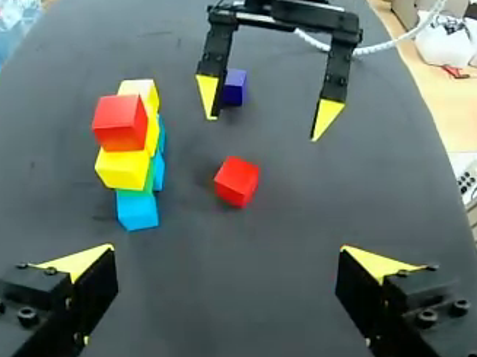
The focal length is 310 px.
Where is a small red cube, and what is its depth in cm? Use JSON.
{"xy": [235, 179], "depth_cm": 26.5}
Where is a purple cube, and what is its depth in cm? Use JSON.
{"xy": [235, 82], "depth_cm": 33.7}
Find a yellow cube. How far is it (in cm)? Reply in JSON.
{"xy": [121, 169], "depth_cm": 20.7}
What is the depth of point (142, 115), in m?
0.213
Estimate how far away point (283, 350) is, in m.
0.200
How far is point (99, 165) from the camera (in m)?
0.208
